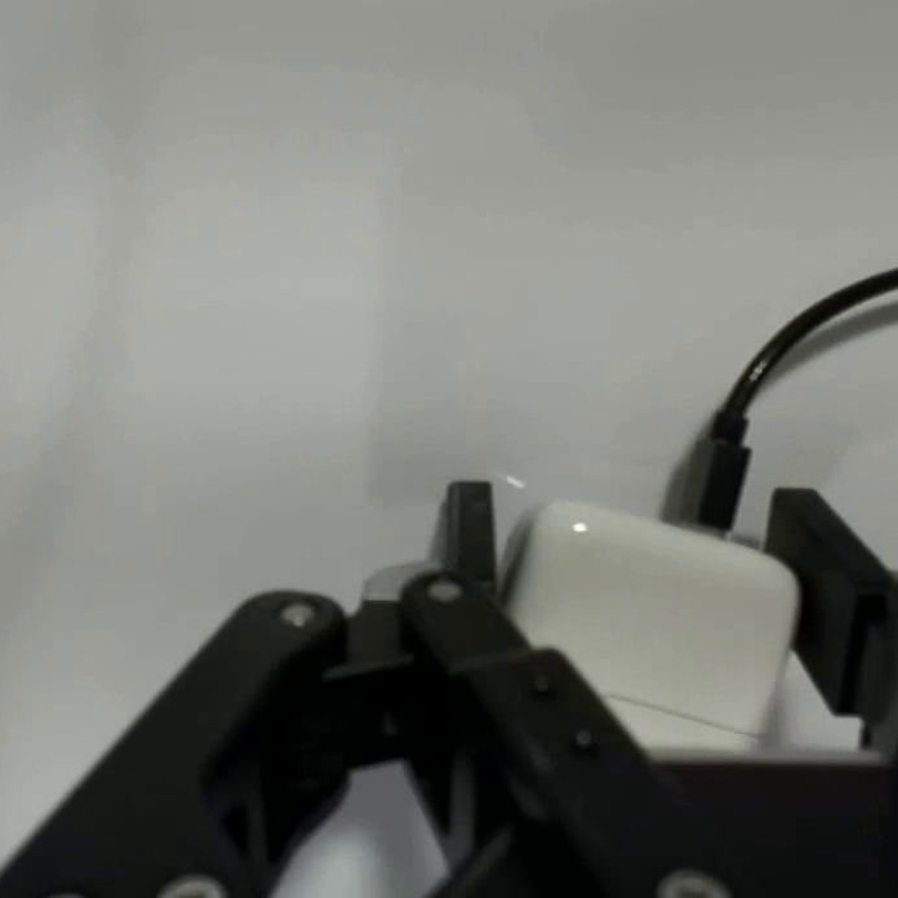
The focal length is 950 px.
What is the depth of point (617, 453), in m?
0.176
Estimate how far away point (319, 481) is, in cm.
16.5
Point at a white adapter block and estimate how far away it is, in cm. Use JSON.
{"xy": [663, 605], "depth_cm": 14.8}
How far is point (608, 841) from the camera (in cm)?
7.4
